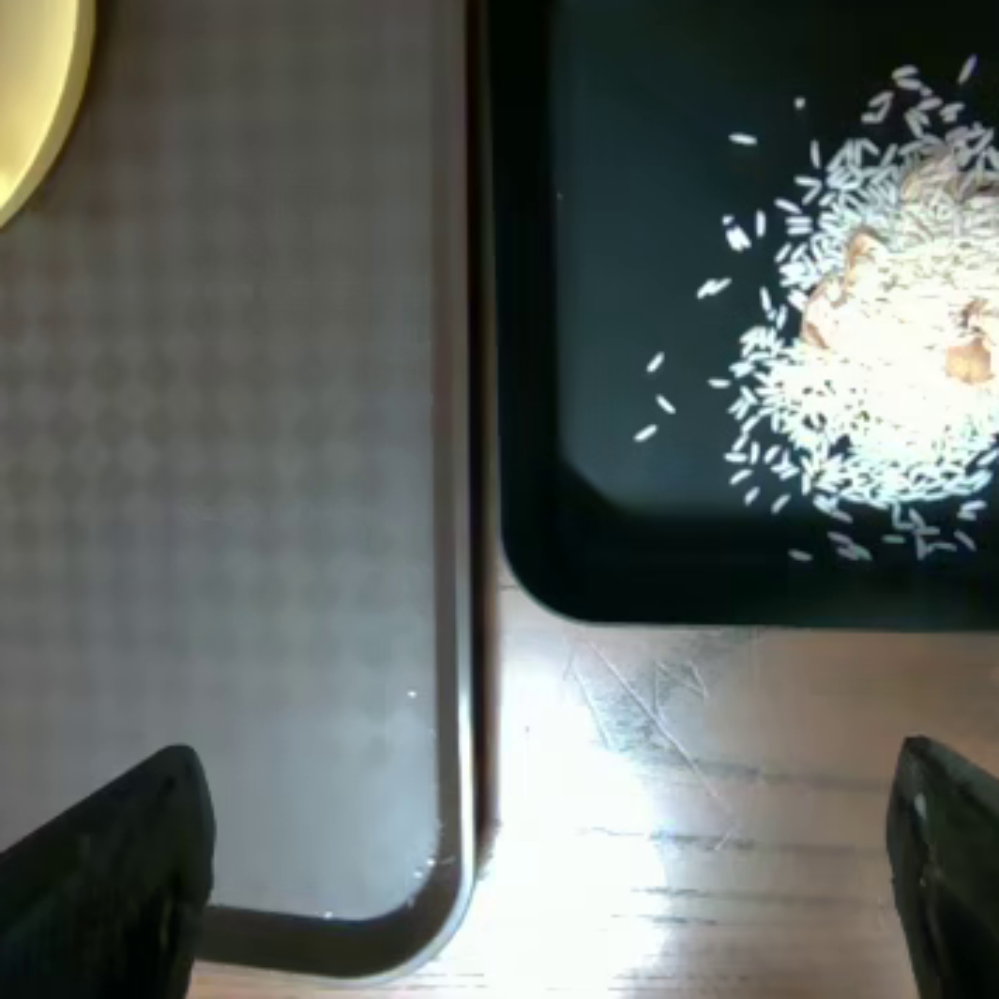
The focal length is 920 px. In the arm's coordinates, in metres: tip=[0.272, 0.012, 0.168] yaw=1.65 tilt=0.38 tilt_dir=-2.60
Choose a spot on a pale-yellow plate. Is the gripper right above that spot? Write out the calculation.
Pale-yellow plate: at (12, 32)
Going straight down, the gripper lands at: (640, 551)
Offset right in the image ≈ -0.190 m
Offset up in the image ≈ 0.156 m
Image right, in the arm's axes = (cos(yaw), sin(yaw)) = (cos(1.65), sin(1.65)) = (-0.079, 0.997)
Image up, in the arm's axes = (-sin(yaw), cos(yaw)) = (-0.997, -0.079)
Move = offset right · image right + offset up · image up = -0.190 · (-0.079, 0.997) + 0.156 · (-0.997, -0.079) = (-0.141, -0.202) m
Goal = tip + move = (0.272, 0.012) + (-0.141, -0.202) = (0.131, -0.190) m
Distance to move = √((-0.141)² + (-0.202)²) = 0.246 m
Lined up (within 0.02 m)? 0.246 ≥ 0.02, so no
